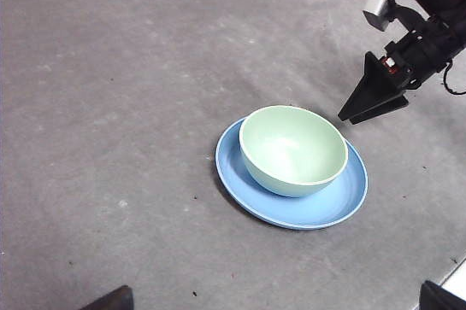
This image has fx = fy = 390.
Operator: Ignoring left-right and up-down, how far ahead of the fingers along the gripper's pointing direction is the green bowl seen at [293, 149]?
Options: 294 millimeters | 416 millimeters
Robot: 416 millimeters
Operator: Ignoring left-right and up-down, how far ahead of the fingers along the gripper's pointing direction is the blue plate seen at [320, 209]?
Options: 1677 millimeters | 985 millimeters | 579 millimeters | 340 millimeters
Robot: 340 millimeters
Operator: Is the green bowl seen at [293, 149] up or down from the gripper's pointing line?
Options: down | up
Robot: down
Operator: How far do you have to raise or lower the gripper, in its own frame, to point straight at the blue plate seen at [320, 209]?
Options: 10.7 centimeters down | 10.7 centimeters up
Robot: 10.7 centimeters down
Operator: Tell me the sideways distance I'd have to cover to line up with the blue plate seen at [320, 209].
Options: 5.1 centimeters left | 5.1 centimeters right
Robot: 5.1 centimeters right
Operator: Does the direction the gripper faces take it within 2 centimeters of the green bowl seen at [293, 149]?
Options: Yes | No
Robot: No
